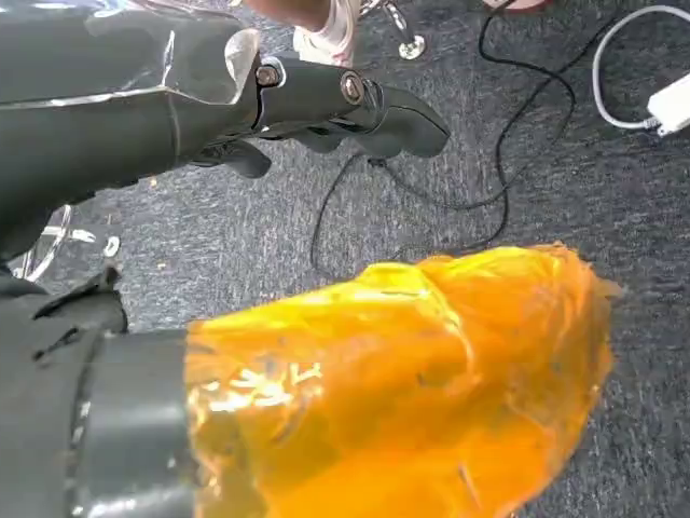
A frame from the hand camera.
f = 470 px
Q1. Report the depth value at pixel <398, 36>.
A. 0.82 m
B. 0.13 m
C. 0.24 m
D. 0.45 m
A1. A

Q2. From the camera, how far is pixel <667, 215>?
A. 1.14 m
B. 0.28 m
C. 0.57 m
A2. C

Q3. What's farther from the viewpoint: pixel <619, 424> or pixel <357, 248>?
A. pixel <357, 248>
B. pixel <619, 424>
A3. A

Q4. the depth at pixel <673, 96>?
A. 0.58 m
B. 1.25 m
A4. A

